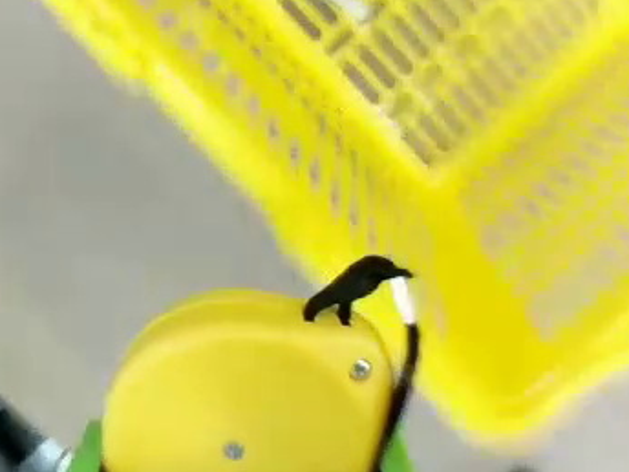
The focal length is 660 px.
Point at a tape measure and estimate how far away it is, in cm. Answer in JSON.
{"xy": [236, 419], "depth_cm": 11.4}
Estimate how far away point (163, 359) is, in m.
0.11
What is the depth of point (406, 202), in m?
0.36
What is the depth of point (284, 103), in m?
0.29
